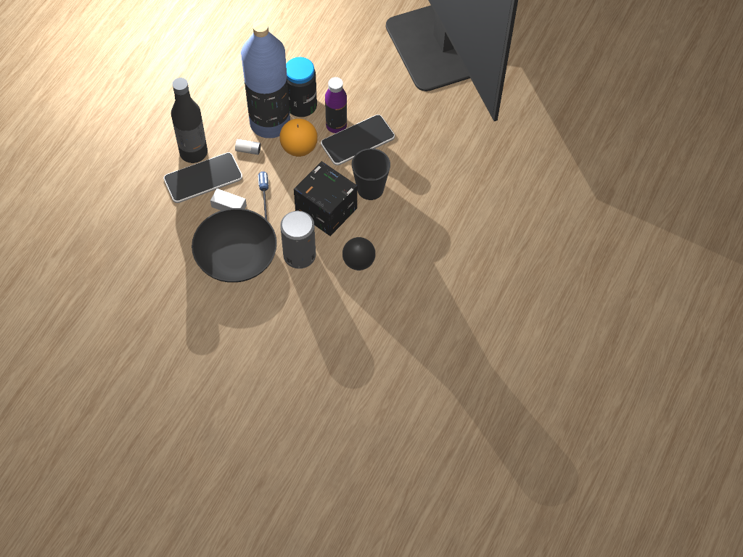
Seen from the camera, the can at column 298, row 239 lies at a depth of 2.37 m.
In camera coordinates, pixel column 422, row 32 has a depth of 2.76 m.
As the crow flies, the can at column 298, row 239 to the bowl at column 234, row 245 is 0.18 m.
